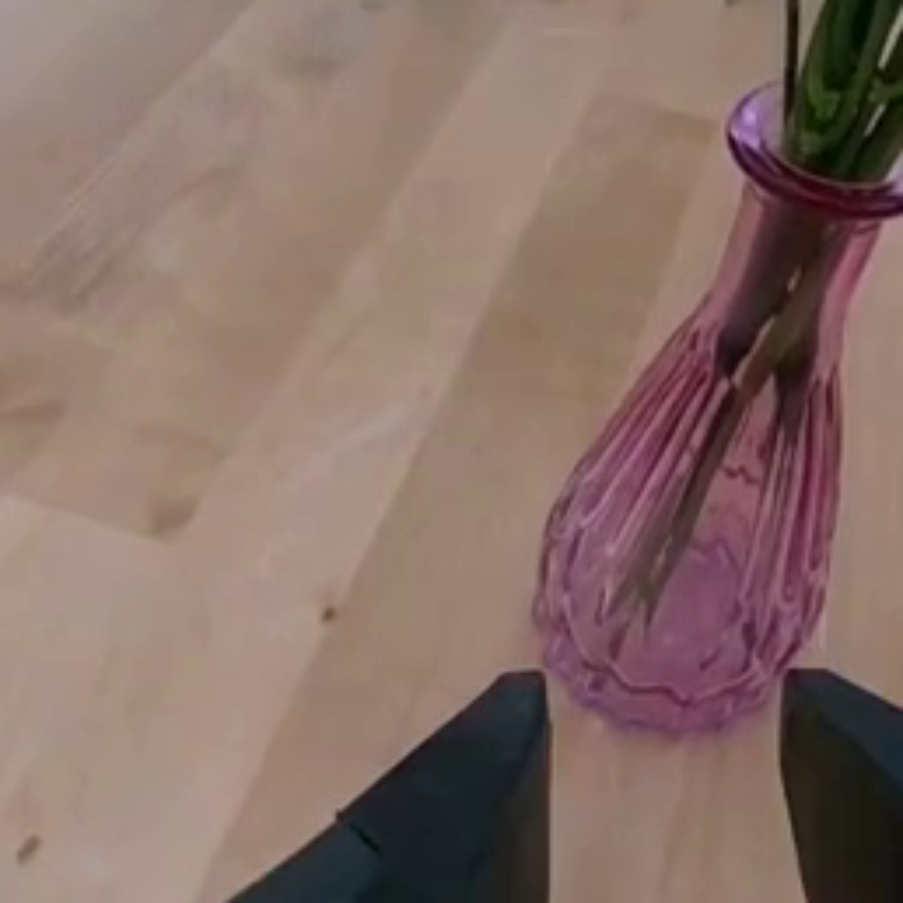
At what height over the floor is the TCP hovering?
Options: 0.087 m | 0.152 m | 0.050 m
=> 0.152 m
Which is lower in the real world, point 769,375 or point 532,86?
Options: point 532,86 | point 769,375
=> point 532,86
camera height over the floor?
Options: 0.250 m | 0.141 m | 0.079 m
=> 0.250 m
